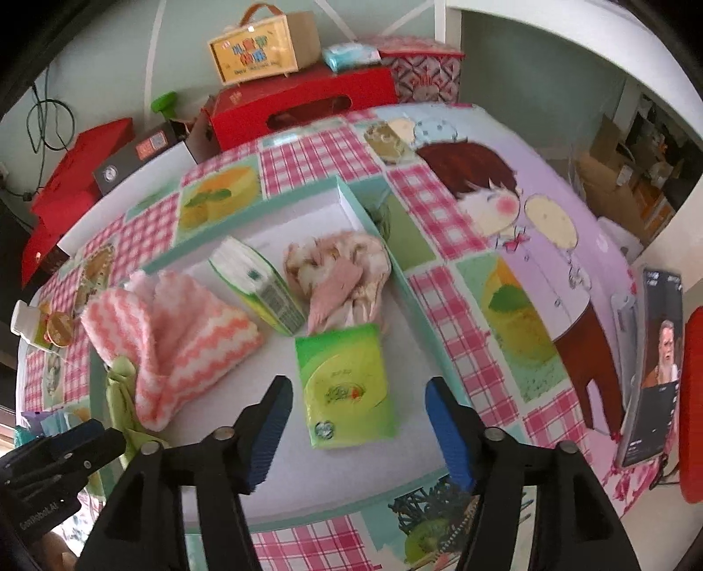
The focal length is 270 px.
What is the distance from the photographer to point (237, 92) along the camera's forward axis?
36.9cm

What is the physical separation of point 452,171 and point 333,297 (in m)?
0.194

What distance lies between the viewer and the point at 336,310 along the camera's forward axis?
167 millimetres

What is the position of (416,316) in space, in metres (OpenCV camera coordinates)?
(0.037, 0.004, 0.161)

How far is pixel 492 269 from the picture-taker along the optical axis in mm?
189

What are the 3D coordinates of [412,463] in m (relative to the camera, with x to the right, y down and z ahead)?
(0.034, 0.092, 0.142)

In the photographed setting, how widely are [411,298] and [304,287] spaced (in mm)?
69

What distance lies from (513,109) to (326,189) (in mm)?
969

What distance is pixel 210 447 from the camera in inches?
2.47

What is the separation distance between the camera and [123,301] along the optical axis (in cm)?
14.9

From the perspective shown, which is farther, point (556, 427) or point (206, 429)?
point (206, 429)

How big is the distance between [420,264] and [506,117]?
0.972 meters

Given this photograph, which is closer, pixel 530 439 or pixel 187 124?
pixel 530 439

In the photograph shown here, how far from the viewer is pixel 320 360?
14.2 cm

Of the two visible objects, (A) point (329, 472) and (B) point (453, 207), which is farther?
(B) point (453, 207)

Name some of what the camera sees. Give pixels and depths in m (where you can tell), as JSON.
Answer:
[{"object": "tray", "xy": [404, 288], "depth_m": 0.164}, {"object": "green tissue pack", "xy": [344, 387], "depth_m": 0.137}, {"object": "phone", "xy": [655, 364]}]

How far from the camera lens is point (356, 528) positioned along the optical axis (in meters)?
0.127

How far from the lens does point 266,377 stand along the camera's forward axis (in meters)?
0.173
